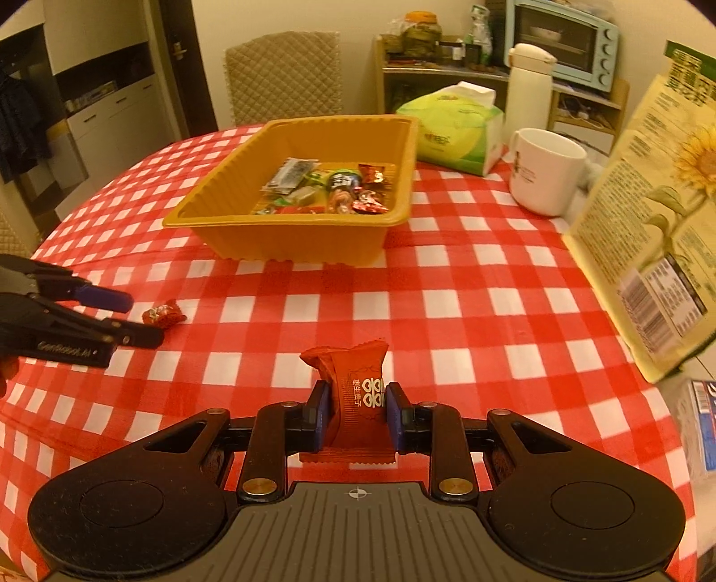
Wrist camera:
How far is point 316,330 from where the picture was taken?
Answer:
Somewhere near 250 millimetres.
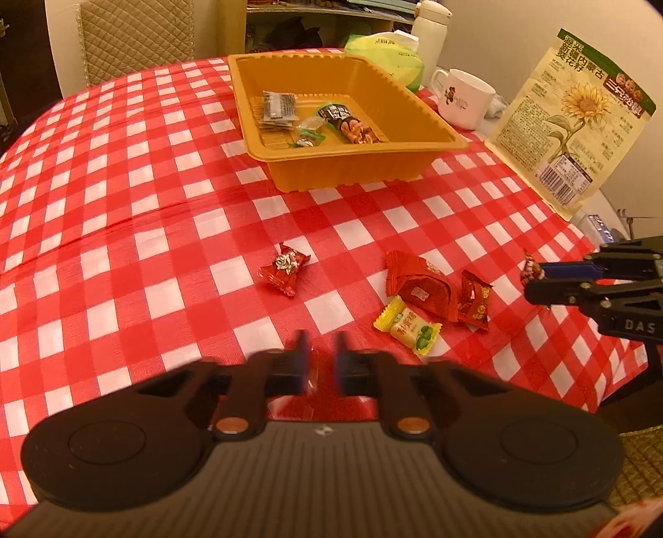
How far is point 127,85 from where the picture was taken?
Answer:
Somewhere near 405 millimetres.
